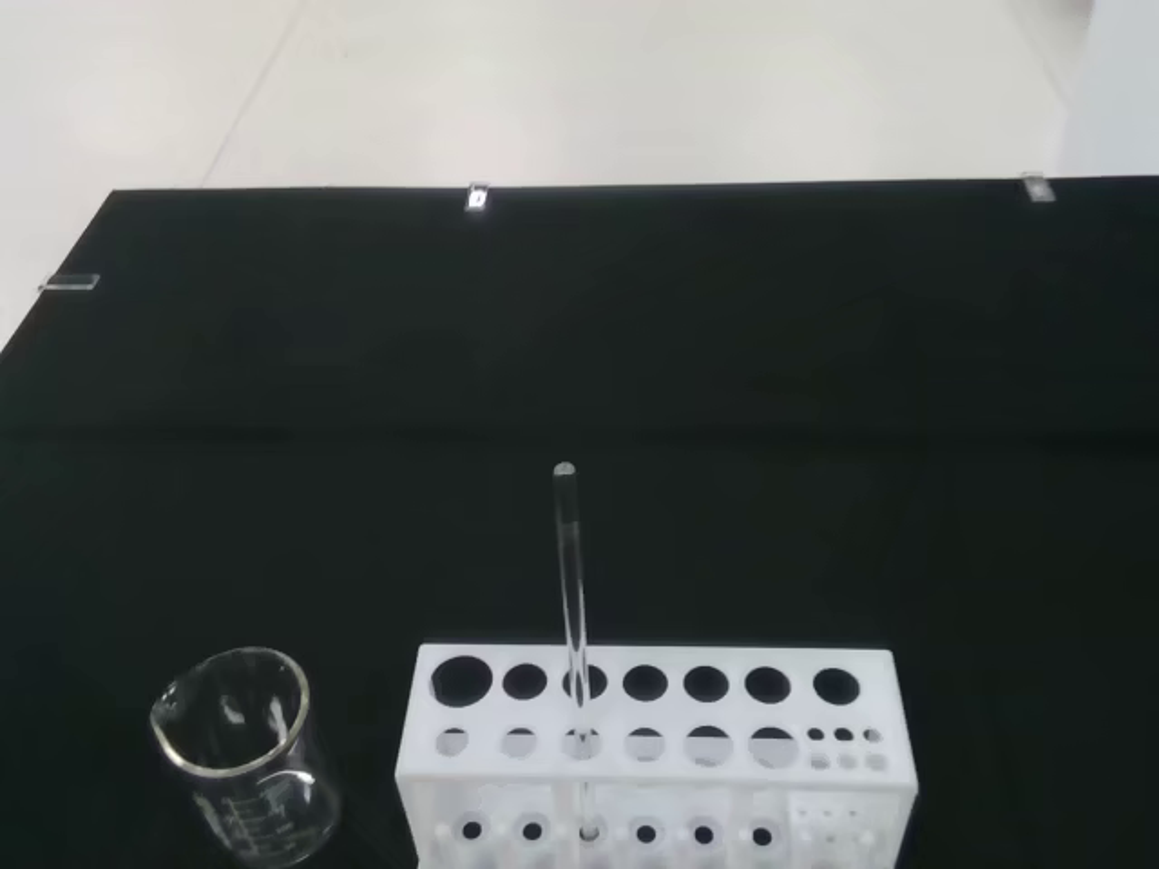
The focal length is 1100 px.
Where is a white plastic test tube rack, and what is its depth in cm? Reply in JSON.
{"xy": [754, 759], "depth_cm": 49.2}
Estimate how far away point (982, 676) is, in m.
0.619
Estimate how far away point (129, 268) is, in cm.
94.6
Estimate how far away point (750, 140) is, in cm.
257.8
